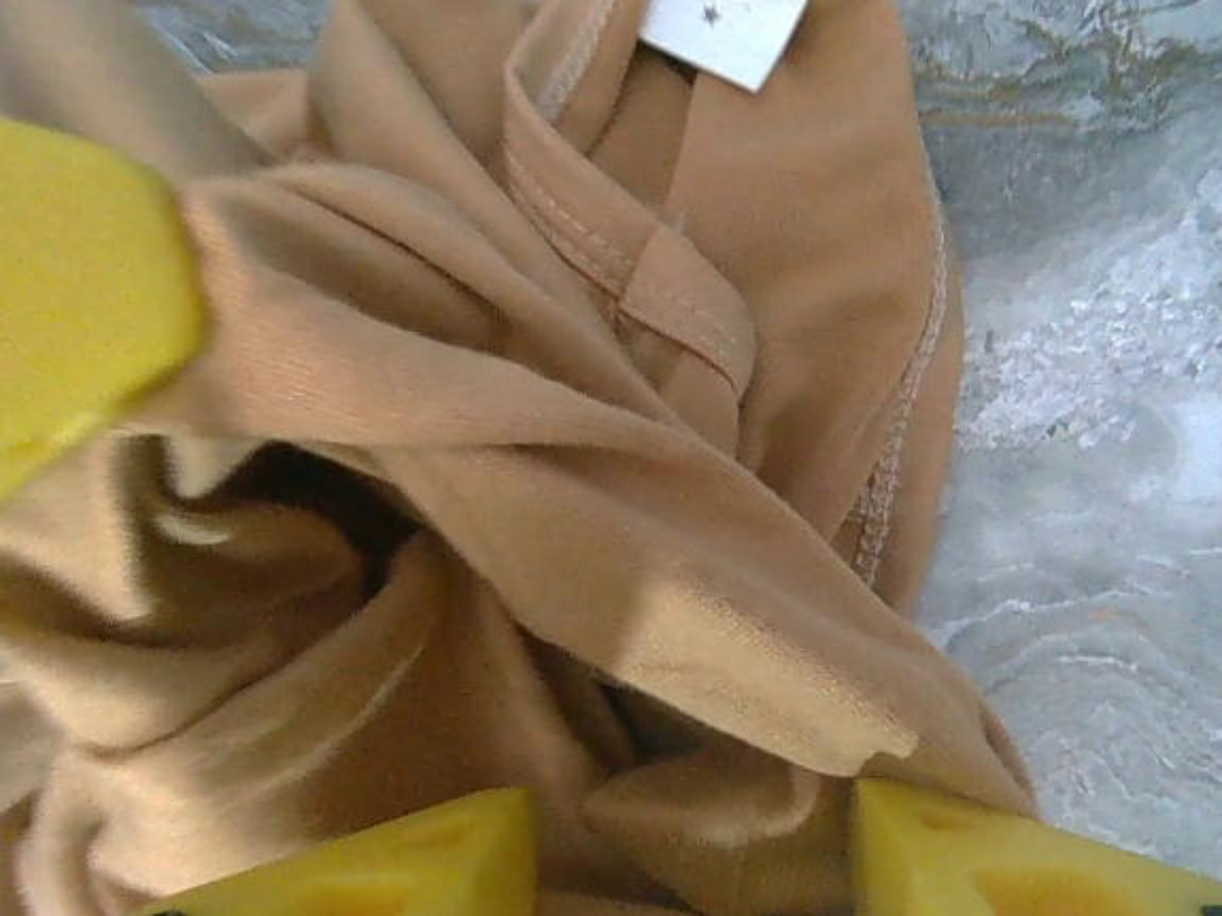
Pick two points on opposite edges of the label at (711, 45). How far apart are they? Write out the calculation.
True size: about 2.3 cm
Edge pixels: (649, 45), (785, 45)
Size in pixels = 785 - 649 = 136 px
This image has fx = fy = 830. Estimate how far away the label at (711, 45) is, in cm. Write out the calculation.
Distance = focal length * true size / size in pixels = 830 * 2.3 / 136 = 14.0 cm
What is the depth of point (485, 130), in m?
0.129
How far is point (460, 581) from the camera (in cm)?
9.3
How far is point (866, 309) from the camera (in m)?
0.124
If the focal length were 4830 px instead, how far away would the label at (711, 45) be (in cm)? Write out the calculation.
Distance = focal length * true size / size in pixels = 4830 * 2.3 / 136 = 81.7 cm
